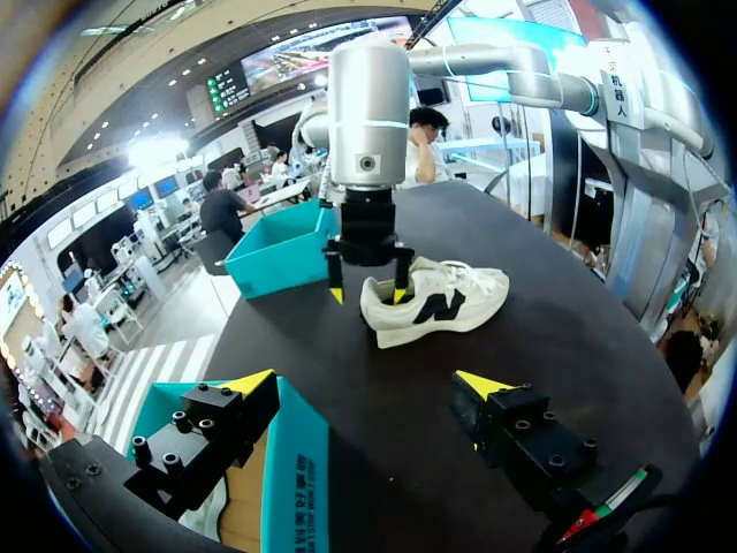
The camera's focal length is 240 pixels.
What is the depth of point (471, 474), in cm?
21.6
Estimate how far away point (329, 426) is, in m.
0.326
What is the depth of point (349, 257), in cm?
28.8
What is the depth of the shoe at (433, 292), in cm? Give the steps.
Real size ≈ 12.6 cm
Opposite edges: (427, 260), (442, 330)
Size in pixels = √((442 - 427)² + (330 - 260)²) = 72 px
Depth = focal length × real size / size in pixels = 240 × 12.6 / 72 = 42.0 cm
